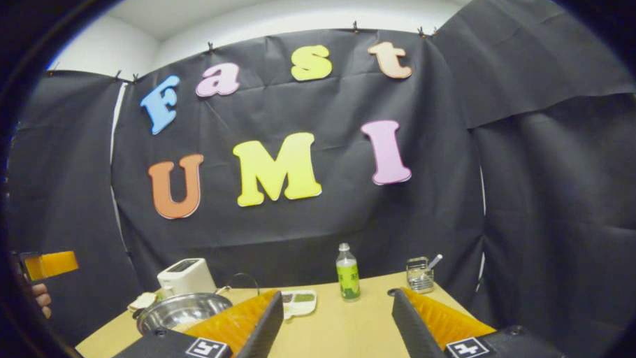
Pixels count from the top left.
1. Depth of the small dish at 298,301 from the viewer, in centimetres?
About 61.9 cm.
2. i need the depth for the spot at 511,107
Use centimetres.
About 58.5 cm.
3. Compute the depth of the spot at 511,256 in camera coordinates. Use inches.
About 24.3 in.
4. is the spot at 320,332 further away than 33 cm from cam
Yes.
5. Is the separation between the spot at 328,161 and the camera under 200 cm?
Yes.
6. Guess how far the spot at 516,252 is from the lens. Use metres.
About 0.594 m.
